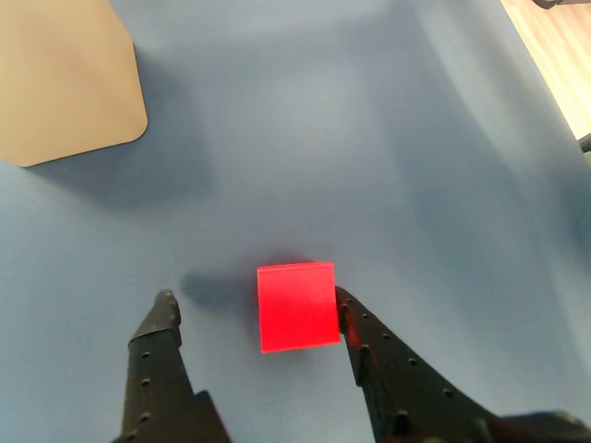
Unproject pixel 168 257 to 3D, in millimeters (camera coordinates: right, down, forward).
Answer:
(-50, 20, 172)

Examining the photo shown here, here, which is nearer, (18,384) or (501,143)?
(18,384)

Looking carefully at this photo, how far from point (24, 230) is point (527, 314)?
10.38 inches

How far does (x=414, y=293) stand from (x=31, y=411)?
19.5 cm

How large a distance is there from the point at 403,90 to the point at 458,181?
5.4 centimetres

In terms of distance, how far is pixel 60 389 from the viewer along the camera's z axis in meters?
0.155

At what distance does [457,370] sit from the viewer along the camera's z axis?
0.621 feet

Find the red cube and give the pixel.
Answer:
[295, 305]

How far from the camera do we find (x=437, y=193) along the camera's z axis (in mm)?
198

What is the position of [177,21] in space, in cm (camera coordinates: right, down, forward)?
(-5.3, -9.2, 18.4)

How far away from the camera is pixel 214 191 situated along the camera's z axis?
0.179 metres

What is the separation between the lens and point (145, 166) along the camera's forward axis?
0.174 m

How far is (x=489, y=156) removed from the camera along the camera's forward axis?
0.207 m

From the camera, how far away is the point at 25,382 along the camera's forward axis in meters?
0.151

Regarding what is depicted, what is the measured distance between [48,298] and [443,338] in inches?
7.37

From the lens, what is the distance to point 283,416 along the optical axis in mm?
170
